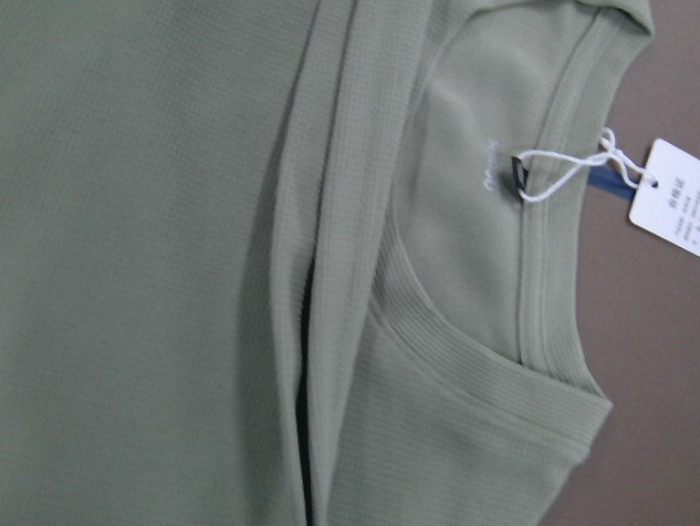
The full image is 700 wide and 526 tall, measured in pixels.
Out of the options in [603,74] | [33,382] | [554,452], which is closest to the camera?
[33,382]

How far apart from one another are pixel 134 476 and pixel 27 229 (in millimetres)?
91

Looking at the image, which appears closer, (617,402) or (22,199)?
(22,199)

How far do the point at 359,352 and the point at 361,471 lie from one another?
4.2 centimetres

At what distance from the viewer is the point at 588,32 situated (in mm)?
220

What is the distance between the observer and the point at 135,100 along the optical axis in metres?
0.184

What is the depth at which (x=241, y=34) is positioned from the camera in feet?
0.639

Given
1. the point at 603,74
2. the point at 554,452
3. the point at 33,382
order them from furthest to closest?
the point at 603,74 > the point at 554,452 > the point at 33,382

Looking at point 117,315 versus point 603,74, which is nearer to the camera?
point 117,315

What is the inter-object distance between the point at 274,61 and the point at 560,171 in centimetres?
12.2

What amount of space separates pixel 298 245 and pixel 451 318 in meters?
0.065

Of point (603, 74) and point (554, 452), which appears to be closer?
point (554, 452)

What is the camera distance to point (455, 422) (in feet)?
0.630

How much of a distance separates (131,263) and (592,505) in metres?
0.195

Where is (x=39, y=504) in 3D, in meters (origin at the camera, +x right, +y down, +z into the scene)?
(-0.101, 0.079, 0.166)

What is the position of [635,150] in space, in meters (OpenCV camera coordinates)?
(0.123, -0.048, 0.219)

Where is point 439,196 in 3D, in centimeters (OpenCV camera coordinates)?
(3.5, -2.6, 19.8)

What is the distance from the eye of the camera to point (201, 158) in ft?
0.612

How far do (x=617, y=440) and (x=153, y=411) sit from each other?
176 millimetres

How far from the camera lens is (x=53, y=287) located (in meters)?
0.174

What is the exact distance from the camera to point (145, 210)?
0.594 feet

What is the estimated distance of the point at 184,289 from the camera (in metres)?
0.181

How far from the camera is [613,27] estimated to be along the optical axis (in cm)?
22.3
